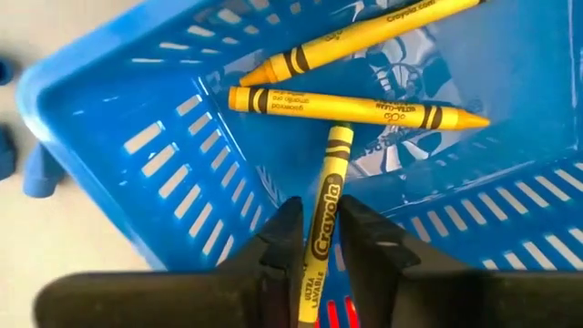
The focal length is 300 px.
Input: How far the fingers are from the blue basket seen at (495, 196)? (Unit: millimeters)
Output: 71 millimetres
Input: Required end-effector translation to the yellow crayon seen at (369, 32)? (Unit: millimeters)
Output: right: 15 millimetres, then up: 61 millimetres, then forward: 6 millimetres
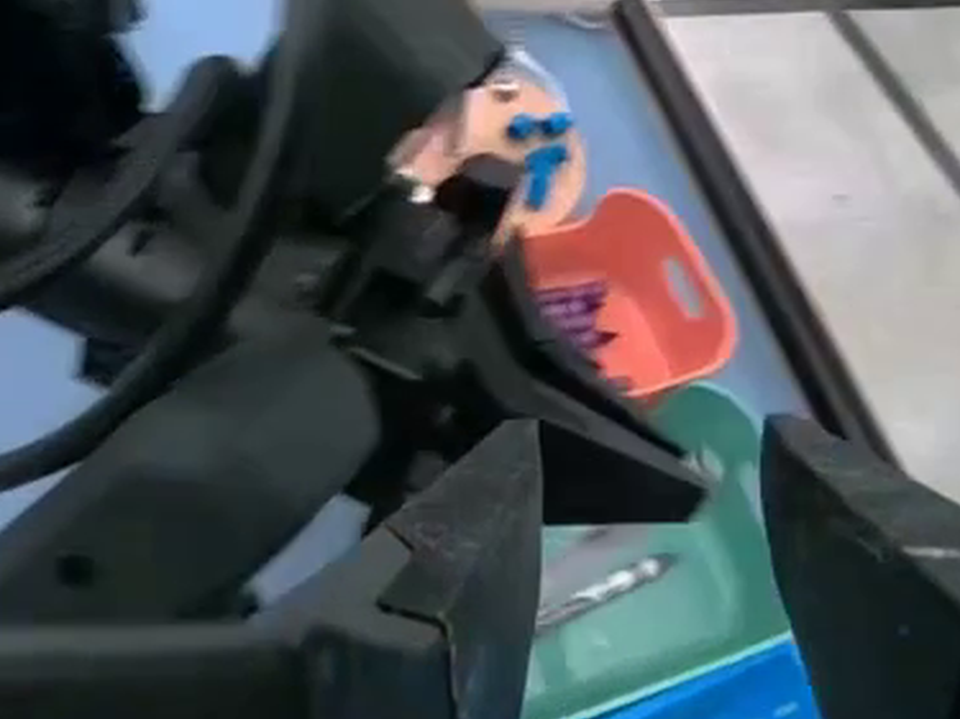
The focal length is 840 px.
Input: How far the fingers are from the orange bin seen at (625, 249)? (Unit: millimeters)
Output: 304 millimetres
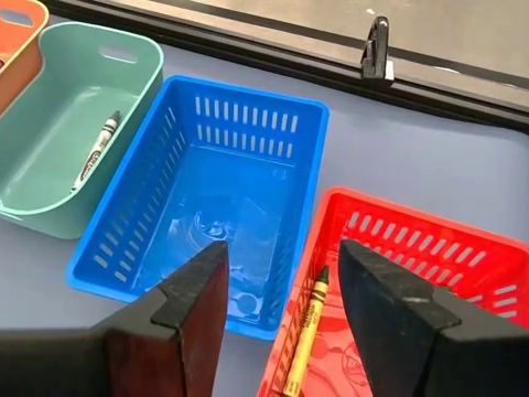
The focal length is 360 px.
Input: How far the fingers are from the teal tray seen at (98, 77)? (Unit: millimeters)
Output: 263 millimetres
